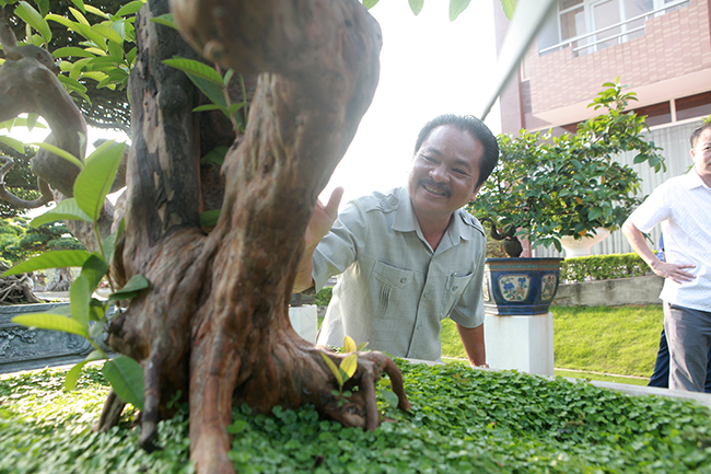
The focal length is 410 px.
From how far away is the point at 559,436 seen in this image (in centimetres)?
105

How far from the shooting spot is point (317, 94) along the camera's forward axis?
0.61 m

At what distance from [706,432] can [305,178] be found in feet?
3.43

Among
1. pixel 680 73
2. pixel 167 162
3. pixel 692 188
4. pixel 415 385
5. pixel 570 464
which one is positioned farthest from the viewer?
pixel 680 73

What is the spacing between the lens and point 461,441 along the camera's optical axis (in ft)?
2.71

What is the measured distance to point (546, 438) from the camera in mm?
1021

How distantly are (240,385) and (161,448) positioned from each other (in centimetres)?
18

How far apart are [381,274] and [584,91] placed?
4928 millimetres

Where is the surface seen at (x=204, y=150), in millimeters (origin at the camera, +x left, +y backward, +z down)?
(397, -1076, -226)

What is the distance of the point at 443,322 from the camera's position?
19.1 ft

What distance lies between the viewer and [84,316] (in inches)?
29.4

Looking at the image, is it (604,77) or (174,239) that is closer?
(174,239)

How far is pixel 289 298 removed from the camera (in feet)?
3.31

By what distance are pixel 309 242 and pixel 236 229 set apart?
0.51m

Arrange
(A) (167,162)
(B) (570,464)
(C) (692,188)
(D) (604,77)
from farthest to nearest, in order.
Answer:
(D) (604,77) → (C) (692,188) → (A) (167,162) → (B) (570,464)

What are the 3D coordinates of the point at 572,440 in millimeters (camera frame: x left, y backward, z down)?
(-540, -1021, 506)

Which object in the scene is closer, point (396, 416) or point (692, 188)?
point (396, 416)

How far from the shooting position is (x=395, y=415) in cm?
97

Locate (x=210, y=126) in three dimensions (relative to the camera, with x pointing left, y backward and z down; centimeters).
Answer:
(37, -106, -29)

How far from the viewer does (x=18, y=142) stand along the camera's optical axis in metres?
1.41

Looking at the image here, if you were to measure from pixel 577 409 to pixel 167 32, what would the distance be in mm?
1438

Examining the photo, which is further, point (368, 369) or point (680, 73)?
point (680, 73)

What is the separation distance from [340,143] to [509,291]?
9.04 feet
